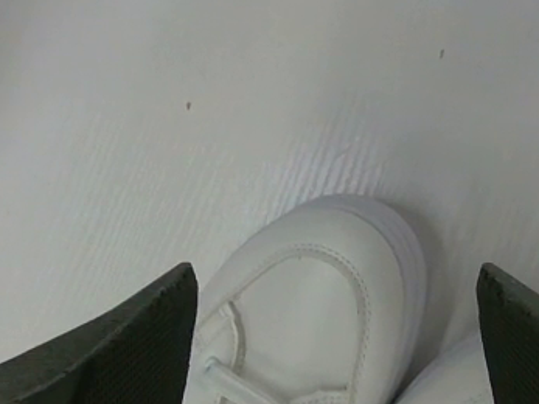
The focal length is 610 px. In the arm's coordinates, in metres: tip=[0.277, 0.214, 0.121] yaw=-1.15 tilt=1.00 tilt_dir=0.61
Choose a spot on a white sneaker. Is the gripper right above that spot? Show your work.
White sneaker: at (308, 320)
Where the gripper would land: (391, 272)
Offset right in the image: about -0.027 m
Offset up in the image: about -0.016 m
Image right, in the arm's axes = (cos(yaw), sin(yaw)) = (cos(-1.15), sin(-1.15)) = (0.408, -0.913)
Image up, in the arm's axes = (-sin(yaw), cos(yaw)) = (0.913, 0.408)
Move = offset right * image right + offset up * image up = -0.027 * (0.408, -0.913) + (-0.016) * (0.913, 0.408) = (-0.026, 0.018) m
New position = tip + move = (0.277, 0.214) + (-0.026, 0.018) = (0.251, 0.232) m
Distance to move = sqrt((-0.026)^2 + 0.018^2) = 0.032 m
Lined up (within 0.02 m)? 0.032 >= 0.02, so no
